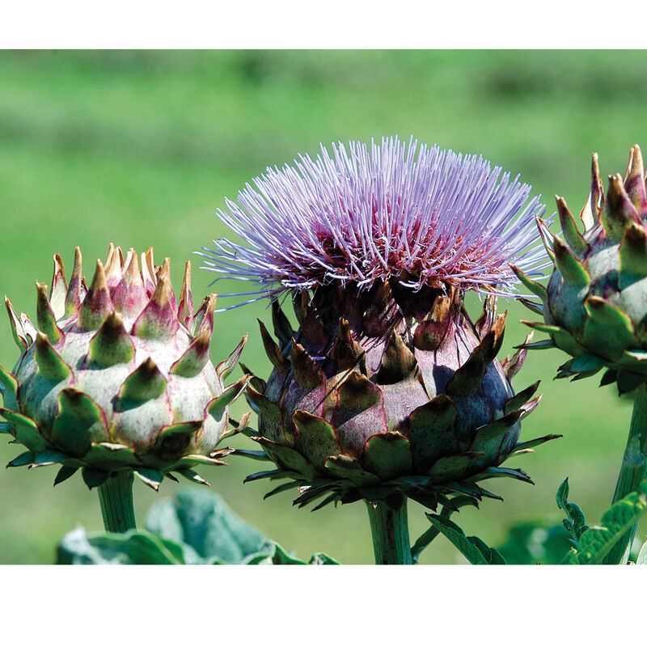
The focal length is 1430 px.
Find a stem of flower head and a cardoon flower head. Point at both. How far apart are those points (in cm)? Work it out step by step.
Stem of flower head: at (390, 531), depth ≈ 47.5 cm
Cardoon flower head: at (384, 319), depth ≈ 47.0 cm
Difference in the image plane ≈ 7.1 cm
Depth difference = 47.5 − 47.0 = 0.5 cm
Distance = √(difference in the image plane² + depth difference²) = √(7.1² + 0.5²) = 7.1 cm
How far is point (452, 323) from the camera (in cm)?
47.2
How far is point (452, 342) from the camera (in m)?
0.471
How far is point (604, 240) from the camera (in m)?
0.432
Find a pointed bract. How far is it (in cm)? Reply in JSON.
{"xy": [95, 302], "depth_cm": 45.1}
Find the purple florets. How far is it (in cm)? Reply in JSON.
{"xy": [380, 222], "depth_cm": 47.2}
